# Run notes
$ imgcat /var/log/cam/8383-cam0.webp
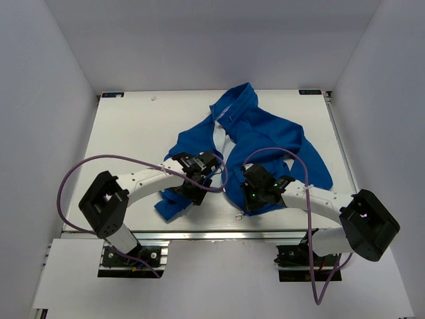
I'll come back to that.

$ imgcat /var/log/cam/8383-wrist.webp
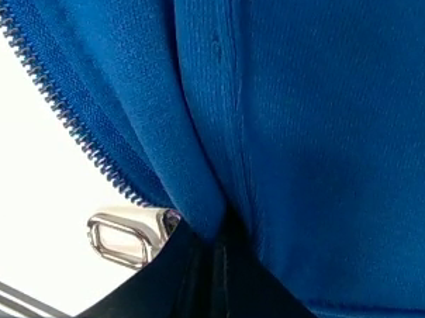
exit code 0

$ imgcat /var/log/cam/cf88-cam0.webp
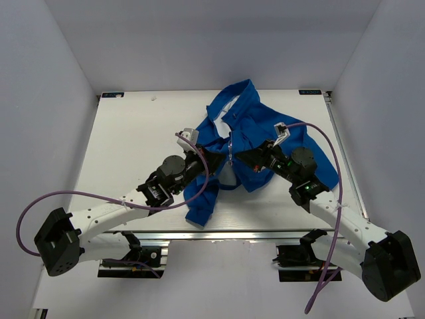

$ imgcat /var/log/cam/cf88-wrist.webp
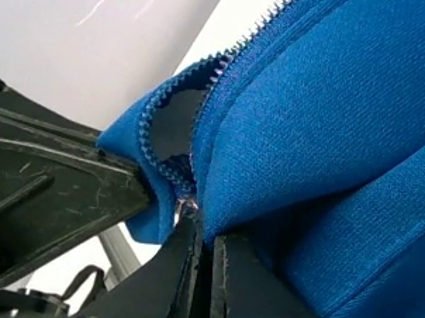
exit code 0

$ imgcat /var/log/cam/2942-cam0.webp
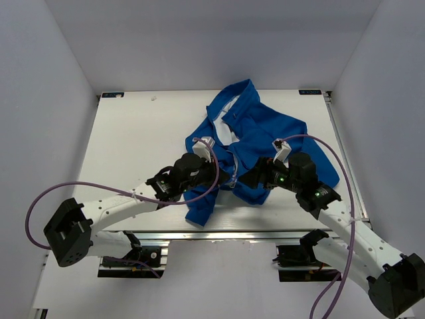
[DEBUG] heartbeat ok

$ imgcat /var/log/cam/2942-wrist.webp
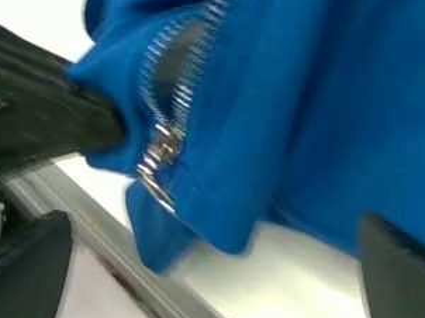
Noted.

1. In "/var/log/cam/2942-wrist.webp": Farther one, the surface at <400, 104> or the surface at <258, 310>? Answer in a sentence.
I'd go with the surface at <258, 310>.
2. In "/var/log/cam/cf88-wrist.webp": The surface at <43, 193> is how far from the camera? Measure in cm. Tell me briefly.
Approximately 18.8 cm.
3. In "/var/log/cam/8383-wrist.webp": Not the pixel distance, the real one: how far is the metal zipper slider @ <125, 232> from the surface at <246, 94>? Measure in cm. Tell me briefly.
About 6.9 cm, straight-line.
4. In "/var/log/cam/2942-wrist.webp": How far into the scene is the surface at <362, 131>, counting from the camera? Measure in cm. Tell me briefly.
Somewhere near 20.6 cm.
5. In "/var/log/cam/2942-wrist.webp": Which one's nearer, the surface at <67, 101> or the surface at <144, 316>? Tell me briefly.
The surface at <67, 101>, it seems.
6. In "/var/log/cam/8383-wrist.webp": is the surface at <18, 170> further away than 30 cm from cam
nope
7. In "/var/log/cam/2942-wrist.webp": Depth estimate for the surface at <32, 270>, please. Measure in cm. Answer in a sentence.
It's 12.3 cm away.
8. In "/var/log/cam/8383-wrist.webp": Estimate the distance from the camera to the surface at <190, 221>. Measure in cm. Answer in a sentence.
The depth is 13.6 cm.
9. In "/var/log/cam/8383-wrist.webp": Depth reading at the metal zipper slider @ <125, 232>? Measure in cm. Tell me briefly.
17.5 cm, roughly.
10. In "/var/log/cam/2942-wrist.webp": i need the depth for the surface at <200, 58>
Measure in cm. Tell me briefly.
Maybe 15.5 cm.
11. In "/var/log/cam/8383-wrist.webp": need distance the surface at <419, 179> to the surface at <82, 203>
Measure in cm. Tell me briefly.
Straight line: 10.1 cm.
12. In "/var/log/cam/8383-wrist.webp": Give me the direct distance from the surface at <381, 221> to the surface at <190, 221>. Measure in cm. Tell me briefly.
Close to 4.8 cm.
